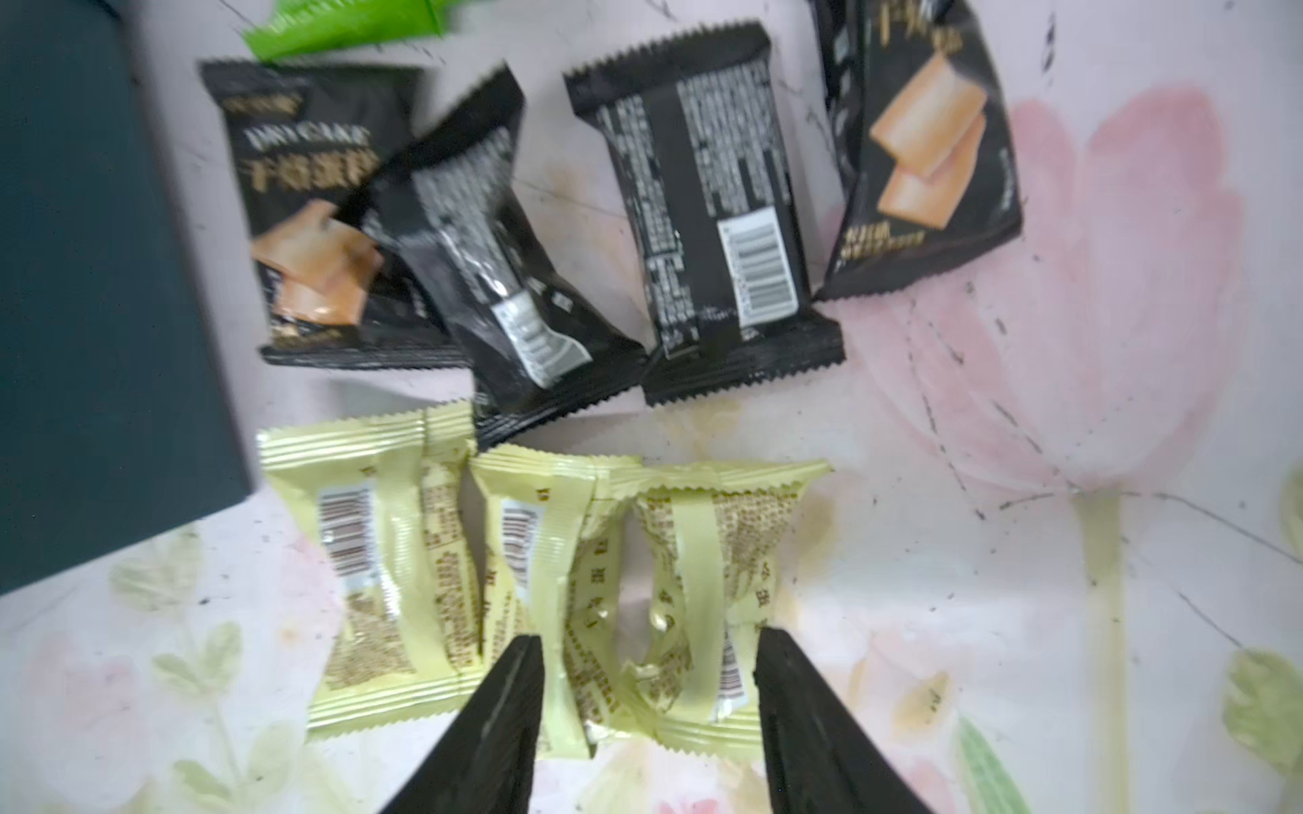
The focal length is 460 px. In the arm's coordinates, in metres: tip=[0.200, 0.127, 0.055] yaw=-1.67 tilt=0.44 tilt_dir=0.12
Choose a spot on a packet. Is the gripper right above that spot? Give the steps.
Packet: pixel (676, 100)
Spot straight below the gripper: (658, 593)
Error right in the image: about 0.004 m
Error up in the image: about 0.121 m
Image right, in the arm's axes = (cos(yaw), sin(yaw)) = (cos(-1.67), sin(-1.67)) = (-0.099, -0.995)
Image up, in the arm's axes = (-sin(yaw), cos(yaw)) = (0.995, -0.099)
Move = error right * image right + error up * image up = 0.004 * (-0.099, -0.995) + 0.121 * (0.995, -0.099) = (0.120, -0.016) m
Goal = tip + move = (0.200, 0.127) + (0.120, -0.016) = (0.320, 0.111) m
Distance to move = sqrt(0.120^2 + (-0.016)^2) = 0.121 m
Lined up (within 0.02 m)? 0.121 >= 0.02, so no
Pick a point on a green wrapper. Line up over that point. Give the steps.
Green wrapper: pixel (282, 38)
Spot straight below the gripper: (658, 593)
Error right in the image: about -0.100 m
Error up in the image: about 0.138 m
Image right, in the arm's axes = (cos(yaw), sin(yaw)) = (cos(-1.67), sin(-1.67)) = (-0.099, -0.995)
Image up, in the arm's axes = (-sin(yaw), cos(yaw)) = (0.995, -0.099)
Move = error right * image right + error up * image up = -0.100 * (-0.099, -0.995) + 0.138 * (0.995, -0.099) = (0.147, 0.086) m
Goal = tip + move = (0.200, 0.127) + (0.147, 0.086) = (0.347, 0.213) m
Distance to move = sqrt(0.147^2 + 0.086^2) = 0.170 m
Lined up already (within 0.02 m)? 0.170 >= 0.02, so no
